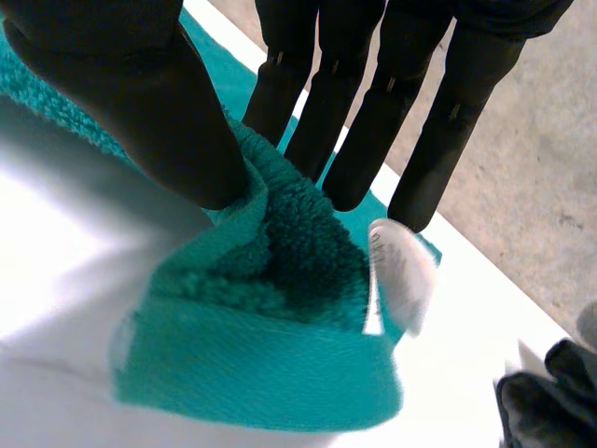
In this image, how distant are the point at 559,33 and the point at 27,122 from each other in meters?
0.54

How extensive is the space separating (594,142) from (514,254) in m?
0.17

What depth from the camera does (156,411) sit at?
4.87 inches

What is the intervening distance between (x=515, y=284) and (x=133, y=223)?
1.731ft

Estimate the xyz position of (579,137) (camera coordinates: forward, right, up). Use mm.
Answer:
(442, 346, 101)

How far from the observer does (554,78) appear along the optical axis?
44.0 centimetres

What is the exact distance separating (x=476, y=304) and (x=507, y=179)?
217 mm

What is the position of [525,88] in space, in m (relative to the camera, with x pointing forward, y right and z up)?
(0.458, 0.290, 0.167)

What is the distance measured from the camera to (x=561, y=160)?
45.7 centimetres

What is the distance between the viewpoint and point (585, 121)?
43.6 cm

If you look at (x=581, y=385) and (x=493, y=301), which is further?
(x=493, y=301)

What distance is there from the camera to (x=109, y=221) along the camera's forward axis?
16.5 cm

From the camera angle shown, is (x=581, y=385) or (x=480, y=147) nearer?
(x=581, y=385)

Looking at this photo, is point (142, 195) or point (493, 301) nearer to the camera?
point (142, 195)

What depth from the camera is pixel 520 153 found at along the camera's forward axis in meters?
0.48

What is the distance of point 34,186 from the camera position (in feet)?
0.51

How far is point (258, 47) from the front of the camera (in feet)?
2.04

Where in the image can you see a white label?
(402, 276)
